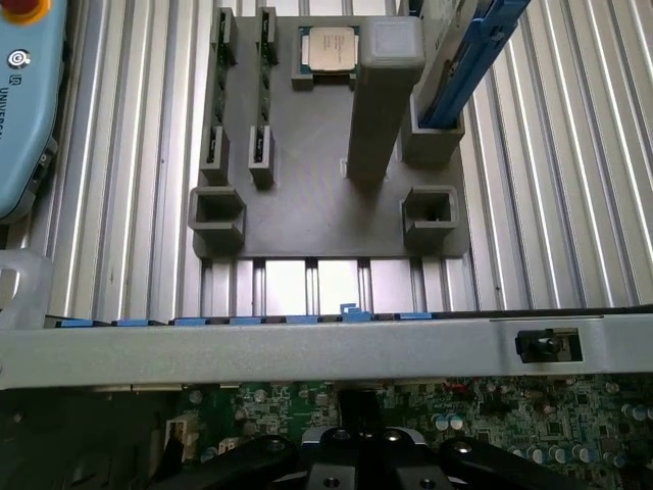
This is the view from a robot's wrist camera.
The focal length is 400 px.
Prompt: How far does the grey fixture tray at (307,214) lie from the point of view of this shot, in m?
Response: 0.308 metres

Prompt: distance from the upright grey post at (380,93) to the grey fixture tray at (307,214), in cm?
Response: 12.3 centimetres

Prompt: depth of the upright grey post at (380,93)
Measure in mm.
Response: 206 millimetres

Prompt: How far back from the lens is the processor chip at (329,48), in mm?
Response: 330 millimetres

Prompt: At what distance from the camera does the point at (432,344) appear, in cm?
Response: 11.9 centimetres

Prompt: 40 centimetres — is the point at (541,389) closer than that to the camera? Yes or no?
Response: yes

